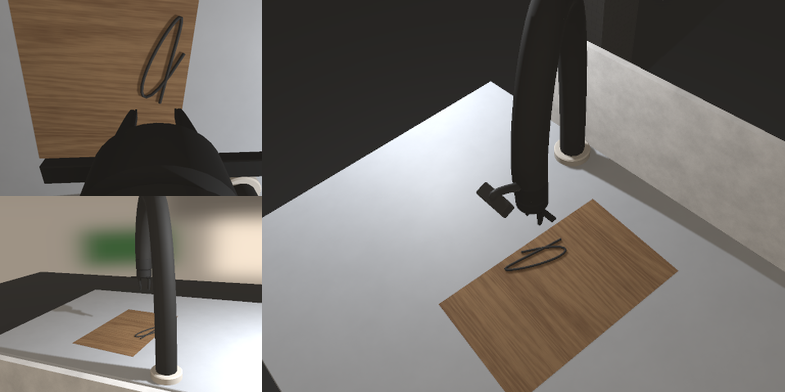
Question: Roughly how far is the point at 59,96 from the point at 134,42 in the actual scene? Round it.
Answer: 15 cm

Question: Please tell me whether the point at 134,42 or the point at 59,96 is farther from the camera.
Answer: The point at 59,96

Question: Estimate the distance between the camera and the point at 73,25. Round it.
Answer: 27 cm

